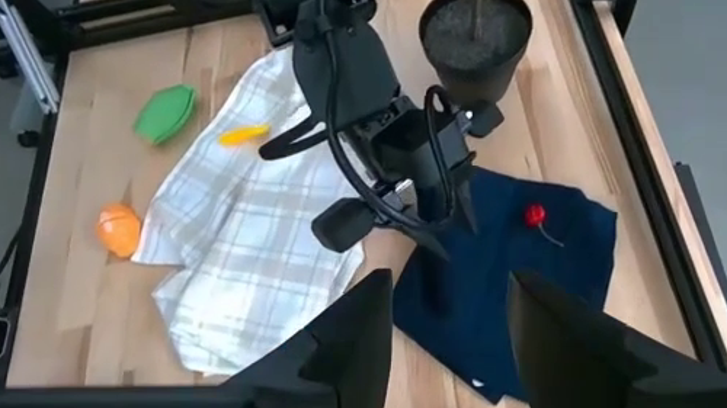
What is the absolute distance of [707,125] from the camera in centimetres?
131.6

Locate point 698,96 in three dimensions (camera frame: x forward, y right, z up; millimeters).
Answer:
(1357, 1041, 336)

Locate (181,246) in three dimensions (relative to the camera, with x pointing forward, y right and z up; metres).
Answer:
(0.562, -0.206, -0.048)

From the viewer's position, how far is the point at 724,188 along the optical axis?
123.6 cm

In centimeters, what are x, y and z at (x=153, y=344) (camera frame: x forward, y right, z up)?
(54.2, -22.9, -15.5)

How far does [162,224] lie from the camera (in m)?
0.591

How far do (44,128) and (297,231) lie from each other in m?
0.434

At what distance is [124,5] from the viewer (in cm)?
73.8

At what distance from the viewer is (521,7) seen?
0.504 m

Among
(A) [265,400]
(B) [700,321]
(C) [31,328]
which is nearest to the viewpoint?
(A) [265,400]

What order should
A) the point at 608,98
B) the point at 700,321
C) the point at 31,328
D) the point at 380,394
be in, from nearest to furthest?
the point at 380,394
the point at 700,321
the point at 608,98
the point at 31,328

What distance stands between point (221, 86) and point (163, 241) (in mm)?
225

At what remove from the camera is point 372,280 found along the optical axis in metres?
0.099

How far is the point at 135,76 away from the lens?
70.7cm

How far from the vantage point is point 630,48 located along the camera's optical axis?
1.465 meters

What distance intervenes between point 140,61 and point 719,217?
4.668 feet

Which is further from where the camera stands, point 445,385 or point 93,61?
point 93,61

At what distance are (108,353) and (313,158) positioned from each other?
12.32 inches

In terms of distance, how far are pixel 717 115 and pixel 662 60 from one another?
0.250m

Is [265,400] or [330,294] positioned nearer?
[265,400]

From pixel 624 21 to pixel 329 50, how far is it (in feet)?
1.600

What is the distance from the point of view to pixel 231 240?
54.7 cm
